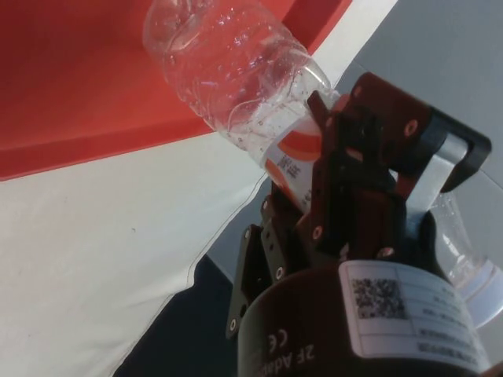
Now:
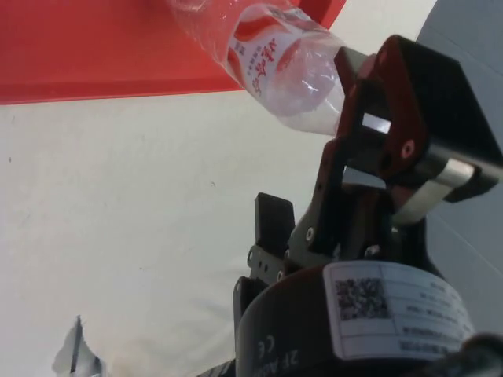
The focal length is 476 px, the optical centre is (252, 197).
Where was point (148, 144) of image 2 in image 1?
[76, 205]
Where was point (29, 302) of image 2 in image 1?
out of view
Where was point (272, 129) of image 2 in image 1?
[209, 166]
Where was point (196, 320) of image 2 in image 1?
[80, 361]
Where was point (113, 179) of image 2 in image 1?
[23, 251]
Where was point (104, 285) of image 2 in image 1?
out of view
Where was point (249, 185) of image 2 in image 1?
[171, 223]
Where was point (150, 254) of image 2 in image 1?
[47, 317]
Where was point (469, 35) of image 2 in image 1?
hidden
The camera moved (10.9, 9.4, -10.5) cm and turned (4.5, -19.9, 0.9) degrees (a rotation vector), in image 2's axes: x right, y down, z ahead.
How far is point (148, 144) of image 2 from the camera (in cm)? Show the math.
In image 1: (76, 205)
Lens distortion: small
With the camera's turn undone = (76, 205) rotated by (-4.5, 19.9, -0.9) degrees = (249, 243)
Shift in x = 249 − 148 = 101 px
Pixels from centre = 249 − 252 = -3 px
Depth = (focal length × move right − pixels from centre × move ahead) ÷ shift = (476 × 10.9 − (-3) × (-10.5)) ÷ 101 = (5188.4 − 31.5) ÷ 101 = 5156.9 ÷ 101 = 51.1 cm
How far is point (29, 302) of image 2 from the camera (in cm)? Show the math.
In image 1: out of view, so can't triangulate
Depth by eye ≈ 57.4 cm
